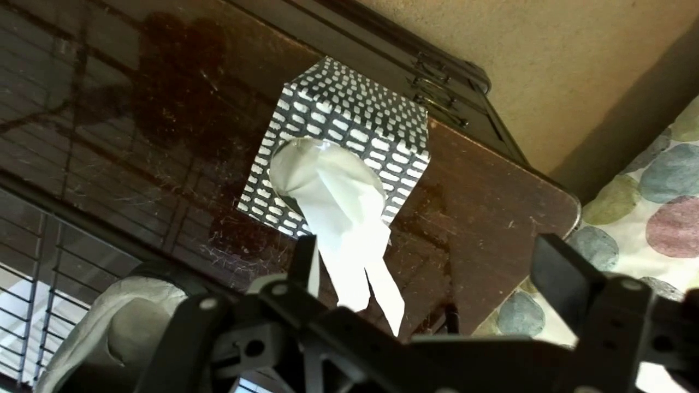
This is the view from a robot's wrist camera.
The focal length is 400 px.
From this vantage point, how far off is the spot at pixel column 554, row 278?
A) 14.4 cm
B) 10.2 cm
A
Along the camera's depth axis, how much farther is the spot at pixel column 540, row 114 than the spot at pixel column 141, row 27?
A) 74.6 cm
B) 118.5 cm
A
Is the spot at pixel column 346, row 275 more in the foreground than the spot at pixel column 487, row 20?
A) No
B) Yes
B
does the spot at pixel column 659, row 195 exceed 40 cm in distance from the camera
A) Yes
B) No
A
